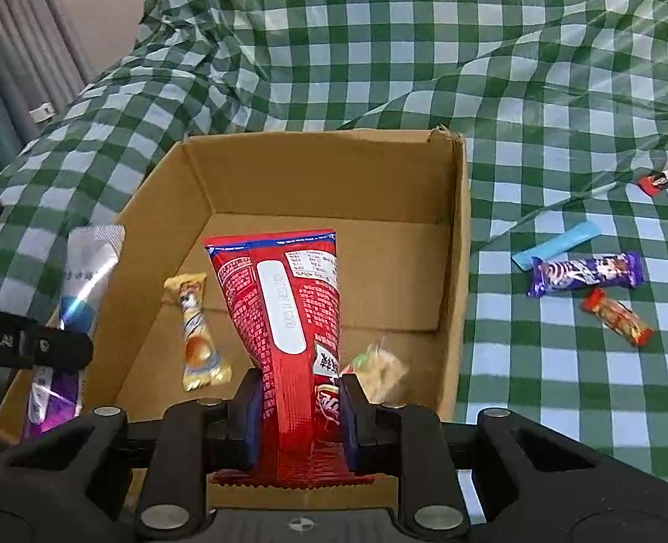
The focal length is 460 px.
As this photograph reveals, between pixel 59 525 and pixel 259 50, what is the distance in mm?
672

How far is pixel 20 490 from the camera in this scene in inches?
2.06

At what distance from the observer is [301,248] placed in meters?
0.167

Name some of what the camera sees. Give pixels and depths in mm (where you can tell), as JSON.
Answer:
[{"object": "blue stick", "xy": [555, 246], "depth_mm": 421}, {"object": "pale green snack pack", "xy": [379, 364], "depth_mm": 312}, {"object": "open cardboard box", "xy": [455, 254]}, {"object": "purple bar", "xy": [586, 272], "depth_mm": 374}, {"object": "red snack packet", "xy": [289, 311], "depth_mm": 145}, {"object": "yellow bar", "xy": [195, 336], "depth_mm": 361}]

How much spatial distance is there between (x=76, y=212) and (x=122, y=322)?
0.387ft

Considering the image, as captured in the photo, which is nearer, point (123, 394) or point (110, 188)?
point (123, 394)

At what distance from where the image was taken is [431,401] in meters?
0.312

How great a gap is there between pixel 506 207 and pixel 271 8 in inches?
16.58

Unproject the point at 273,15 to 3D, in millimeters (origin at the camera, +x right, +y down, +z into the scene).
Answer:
(-81, -364, 585)

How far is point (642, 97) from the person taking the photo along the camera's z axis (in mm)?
452

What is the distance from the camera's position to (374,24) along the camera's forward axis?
1.850ft

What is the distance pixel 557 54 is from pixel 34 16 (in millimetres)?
967

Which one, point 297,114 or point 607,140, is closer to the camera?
point 607,140

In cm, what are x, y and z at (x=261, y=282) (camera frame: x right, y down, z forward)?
(-2.4, 0.4, 15.4)

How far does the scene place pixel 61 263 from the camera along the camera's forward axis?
36.0 cm

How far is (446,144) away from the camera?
368mm

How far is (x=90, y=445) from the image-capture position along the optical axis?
0.072 meters

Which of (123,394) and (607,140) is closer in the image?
(123,394)
